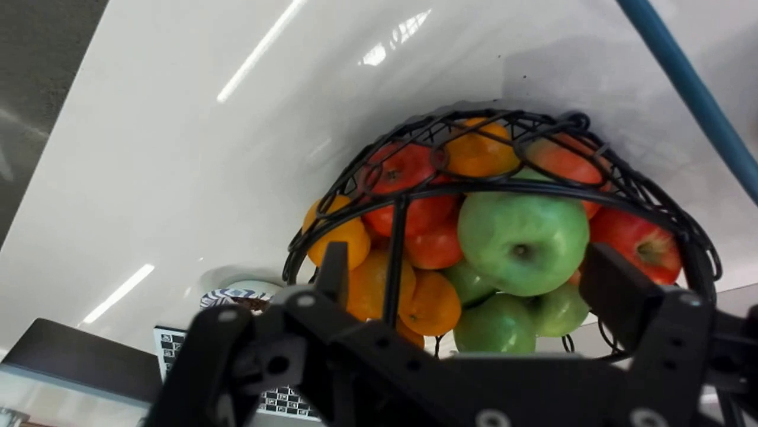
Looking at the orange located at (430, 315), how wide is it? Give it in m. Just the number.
0.044

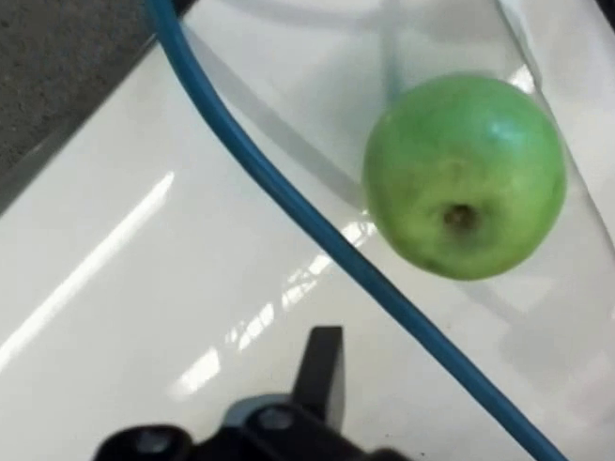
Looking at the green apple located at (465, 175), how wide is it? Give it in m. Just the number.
0.068

